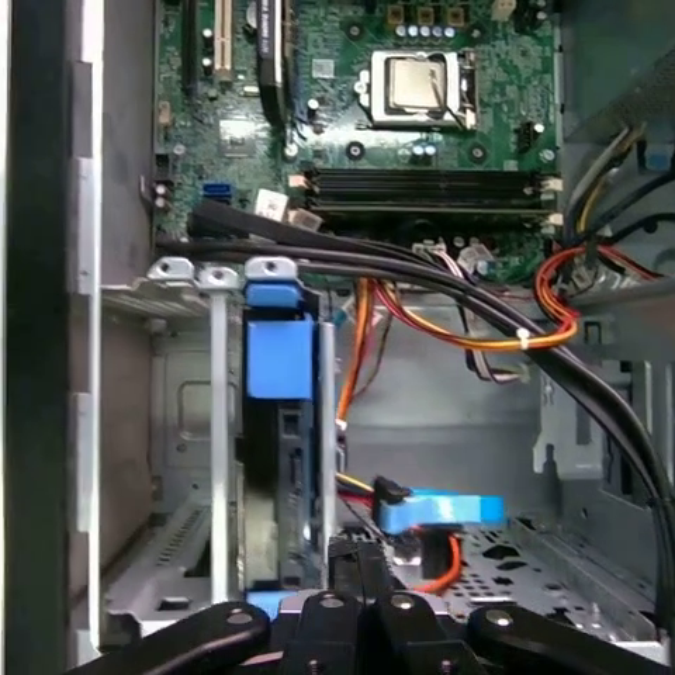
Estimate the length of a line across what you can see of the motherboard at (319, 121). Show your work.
True span ~ 24.4 cm
Opposite edges: (156, 121), (557, 121)
Span in the image = 557 - 156 = 401 px
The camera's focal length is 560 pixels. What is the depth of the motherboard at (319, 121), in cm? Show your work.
Distance from the camera = focal length * true span / span in the image = 560 * 24.4 / 401 = 34.1 cm
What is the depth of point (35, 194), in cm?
17.2
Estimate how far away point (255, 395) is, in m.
0.189
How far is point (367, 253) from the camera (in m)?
0.269
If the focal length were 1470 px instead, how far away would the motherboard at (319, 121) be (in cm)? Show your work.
Distance from the camera = focal length * true span / span in the image = 1470 * 24.4 / 401 = 89.4 cm
